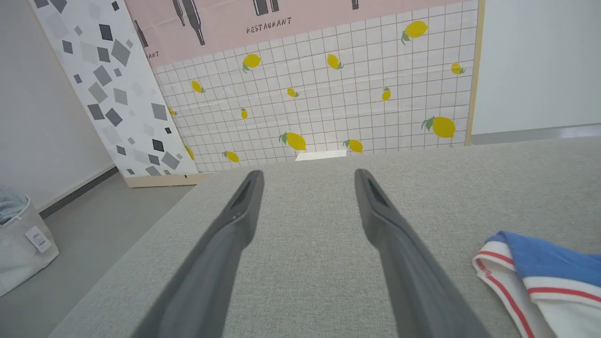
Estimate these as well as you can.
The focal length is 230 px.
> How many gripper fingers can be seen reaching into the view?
Two gripper fingers are visible.
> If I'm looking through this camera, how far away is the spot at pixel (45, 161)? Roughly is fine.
133 centimeters.
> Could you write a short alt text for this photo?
Two dark gripper fingers extend over a grey surface, with a lemon-patterned panel behind and striped fabric at the right edge.
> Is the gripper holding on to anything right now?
No, its fingers are apart with nothing between them.
